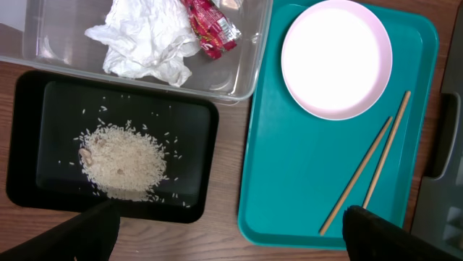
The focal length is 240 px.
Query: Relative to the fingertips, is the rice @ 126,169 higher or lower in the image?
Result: In the image, the rice @ 126,169 appears higher than the fingertips.
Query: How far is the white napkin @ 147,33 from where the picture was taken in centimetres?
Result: Its depth is about 33.0 cm.
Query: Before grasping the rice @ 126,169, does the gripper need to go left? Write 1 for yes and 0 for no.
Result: 1
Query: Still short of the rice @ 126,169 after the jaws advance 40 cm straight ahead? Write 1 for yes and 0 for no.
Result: 0
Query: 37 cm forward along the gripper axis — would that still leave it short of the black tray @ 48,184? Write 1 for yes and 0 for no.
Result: 0
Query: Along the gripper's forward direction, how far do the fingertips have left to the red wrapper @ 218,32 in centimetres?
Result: Something like 29.8 cm.
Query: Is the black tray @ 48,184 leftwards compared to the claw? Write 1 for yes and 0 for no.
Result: 1
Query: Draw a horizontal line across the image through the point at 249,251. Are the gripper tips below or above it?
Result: The gripper tips appear above the point at 249,251 in the image.
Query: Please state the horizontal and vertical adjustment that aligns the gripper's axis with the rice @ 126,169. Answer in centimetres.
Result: Aligning the claw with the rice @ 126,169 in the gripper's frame takes 16.8 cm left and 14.4 cm down.
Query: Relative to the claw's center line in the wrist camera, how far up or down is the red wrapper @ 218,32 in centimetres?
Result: Looks like 5.0 cm up.
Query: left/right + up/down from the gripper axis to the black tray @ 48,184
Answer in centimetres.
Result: Move the gripper 28.4 cm left and 16.0 cm down.
